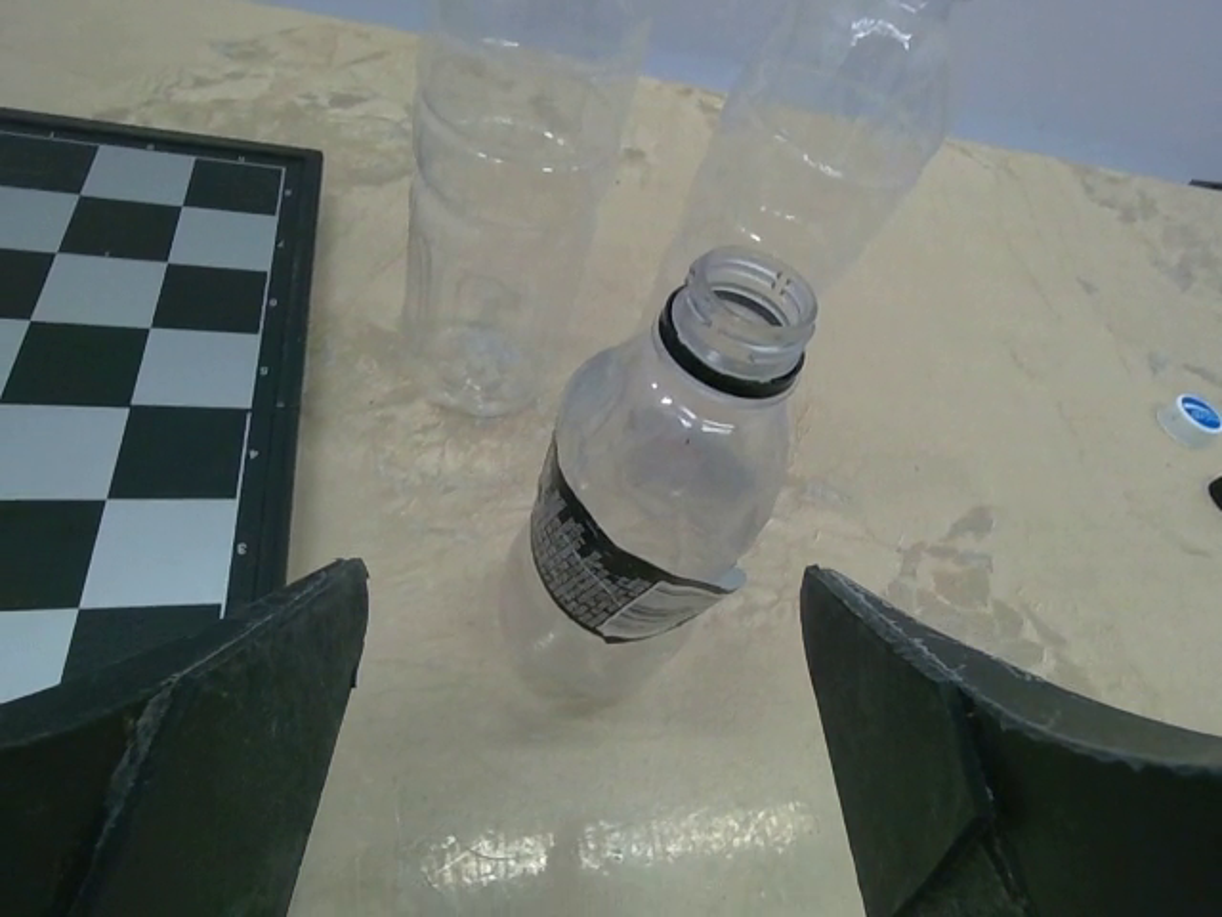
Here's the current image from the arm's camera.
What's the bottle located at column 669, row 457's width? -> 5.4 centimeters
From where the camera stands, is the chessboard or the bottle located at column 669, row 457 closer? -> the bottle
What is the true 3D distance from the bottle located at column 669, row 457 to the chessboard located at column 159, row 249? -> 24.1 centimeters
